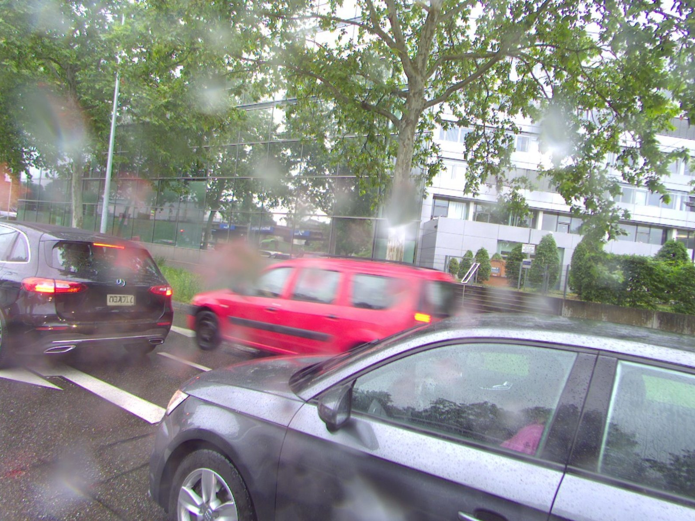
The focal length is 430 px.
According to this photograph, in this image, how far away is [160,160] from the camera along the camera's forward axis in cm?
1884

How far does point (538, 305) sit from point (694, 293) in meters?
5.04

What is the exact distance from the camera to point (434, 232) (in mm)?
38538

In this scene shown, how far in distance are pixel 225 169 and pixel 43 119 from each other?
19.3 meters

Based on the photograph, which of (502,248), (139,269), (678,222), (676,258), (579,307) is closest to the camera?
(139,269)

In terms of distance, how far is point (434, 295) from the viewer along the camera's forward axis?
491 cm

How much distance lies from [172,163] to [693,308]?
1935cm

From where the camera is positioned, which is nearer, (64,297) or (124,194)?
(64,297)

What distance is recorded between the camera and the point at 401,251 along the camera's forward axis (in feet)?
32.4

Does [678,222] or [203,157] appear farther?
[678,222]

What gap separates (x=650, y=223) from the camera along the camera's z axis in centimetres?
4421

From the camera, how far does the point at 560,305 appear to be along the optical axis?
16.0 meters

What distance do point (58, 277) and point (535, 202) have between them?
45585 mm

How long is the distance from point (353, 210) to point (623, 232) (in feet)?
80.9

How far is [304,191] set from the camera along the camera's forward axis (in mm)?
29552

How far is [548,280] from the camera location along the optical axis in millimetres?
18214

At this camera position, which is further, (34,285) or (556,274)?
(556,274)

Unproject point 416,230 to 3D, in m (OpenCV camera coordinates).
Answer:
(3.15, -1.32, 19.32)

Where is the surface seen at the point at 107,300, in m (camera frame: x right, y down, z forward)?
(-2.65, 0.43, 4.85)

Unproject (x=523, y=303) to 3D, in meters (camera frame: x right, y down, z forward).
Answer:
(7.26, 1.69, 17.30)

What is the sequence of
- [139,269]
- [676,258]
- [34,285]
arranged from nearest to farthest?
[34,285] → [139,269] → [676,258]

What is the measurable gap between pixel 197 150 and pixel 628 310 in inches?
768

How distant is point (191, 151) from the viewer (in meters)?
19.4
